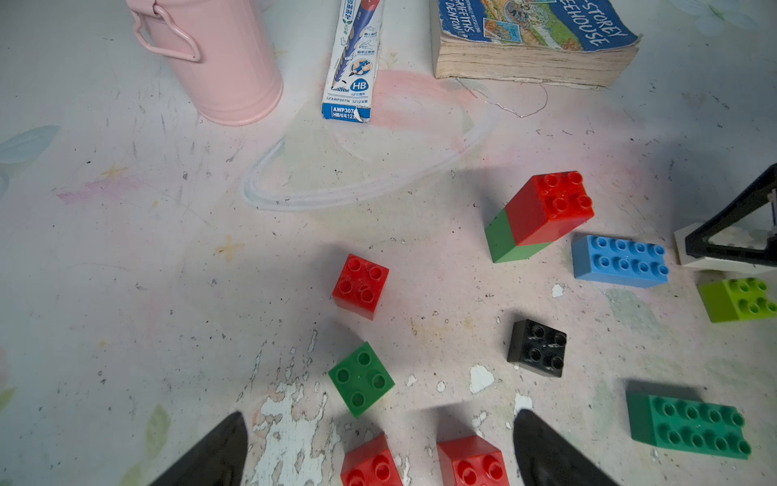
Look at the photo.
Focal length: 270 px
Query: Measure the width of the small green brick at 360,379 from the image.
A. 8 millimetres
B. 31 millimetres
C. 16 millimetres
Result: B. 31 millimetres
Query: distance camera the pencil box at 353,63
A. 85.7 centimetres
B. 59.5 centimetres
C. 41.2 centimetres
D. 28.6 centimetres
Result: D. 28.6 centimetres
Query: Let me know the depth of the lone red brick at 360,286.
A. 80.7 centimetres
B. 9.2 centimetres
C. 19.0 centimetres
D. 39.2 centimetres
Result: C. 19.0 centimetres
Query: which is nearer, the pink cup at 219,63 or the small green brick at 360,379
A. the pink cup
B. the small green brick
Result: B. the small green brick
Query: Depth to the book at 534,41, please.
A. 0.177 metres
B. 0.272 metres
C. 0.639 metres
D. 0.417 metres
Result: B. 0.272 metres
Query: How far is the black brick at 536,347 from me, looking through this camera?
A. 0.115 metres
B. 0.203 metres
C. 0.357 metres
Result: B. 0.203 metres
